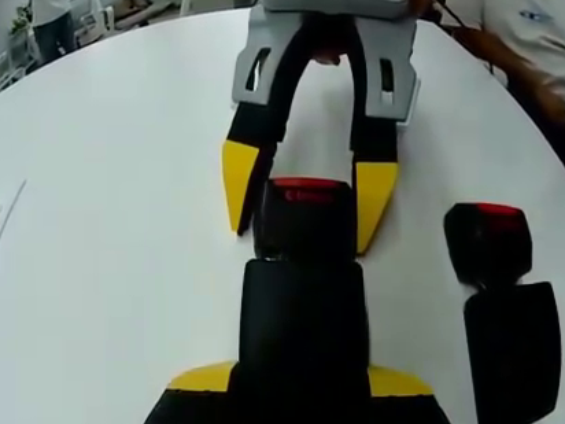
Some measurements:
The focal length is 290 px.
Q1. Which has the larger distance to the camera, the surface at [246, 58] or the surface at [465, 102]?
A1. the surface at [465, 102]

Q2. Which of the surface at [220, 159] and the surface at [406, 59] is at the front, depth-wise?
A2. the surface at [406, 59]

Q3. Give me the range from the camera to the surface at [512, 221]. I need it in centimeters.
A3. 12.7 centimeters

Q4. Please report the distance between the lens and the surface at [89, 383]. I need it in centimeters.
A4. 11.0 centimeters

